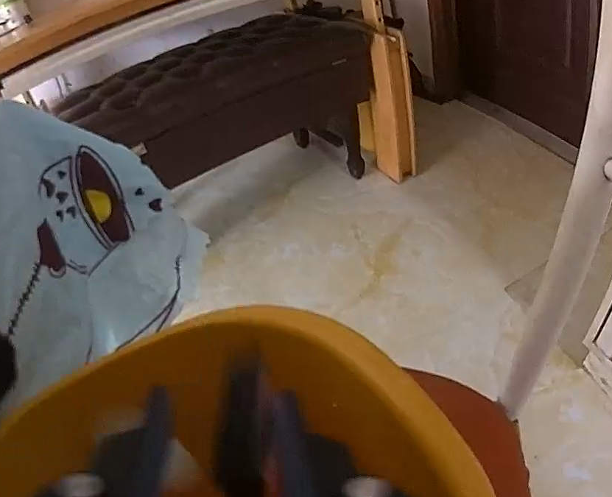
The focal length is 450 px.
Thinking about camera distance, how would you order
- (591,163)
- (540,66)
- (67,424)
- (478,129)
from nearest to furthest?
(67,424) → (591,163) → (540,66) → (478,129)

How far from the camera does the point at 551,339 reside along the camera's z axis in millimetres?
322

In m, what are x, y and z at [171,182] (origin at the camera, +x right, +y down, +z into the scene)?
(-0.310, -0.158, 1.029)

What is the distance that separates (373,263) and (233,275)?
1.190ft

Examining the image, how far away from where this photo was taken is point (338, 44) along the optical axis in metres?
1.10

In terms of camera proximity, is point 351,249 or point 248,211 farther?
point 248,211

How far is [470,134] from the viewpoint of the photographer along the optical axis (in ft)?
5.12

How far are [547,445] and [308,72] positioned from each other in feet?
3.25

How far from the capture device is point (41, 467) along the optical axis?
0.19 meters

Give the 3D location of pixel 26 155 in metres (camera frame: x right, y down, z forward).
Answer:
(-0.195, -0.072, 0.276)

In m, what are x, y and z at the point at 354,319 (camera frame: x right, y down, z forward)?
(0.112, 0.159, 1.020)

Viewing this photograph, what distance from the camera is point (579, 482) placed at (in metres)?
0.65

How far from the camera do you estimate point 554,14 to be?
115.7 centimetres

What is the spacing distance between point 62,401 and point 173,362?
0.06 metres

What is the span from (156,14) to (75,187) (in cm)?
67.0

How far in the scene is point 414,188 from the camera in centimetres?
135.6

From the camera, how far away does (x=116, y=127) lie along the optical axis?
89.0 centimetres

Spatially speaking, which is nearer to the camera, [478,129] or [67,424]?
[67,424]

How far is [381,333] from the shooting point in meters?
0.98

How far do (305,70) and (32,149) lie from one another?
35.43 inches

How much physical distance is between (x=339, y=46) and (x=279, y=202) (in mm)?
510

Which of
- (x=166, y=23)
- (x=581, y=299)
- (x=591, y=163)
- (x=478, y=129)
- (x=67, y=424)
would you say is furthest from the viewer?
(x=478, y=129)
